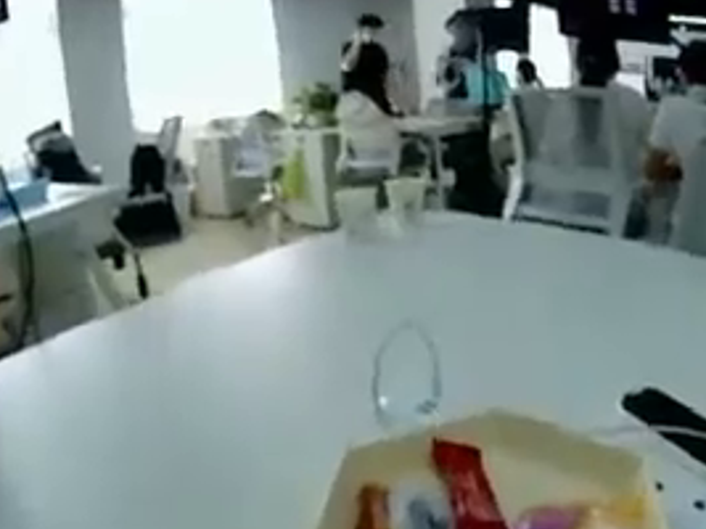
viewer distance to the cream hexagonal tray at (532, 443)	0.4 m.
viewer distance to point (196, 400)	0.5 m.
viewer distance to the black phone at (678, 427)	0.4 m.
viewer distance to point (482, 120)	4.0 m.
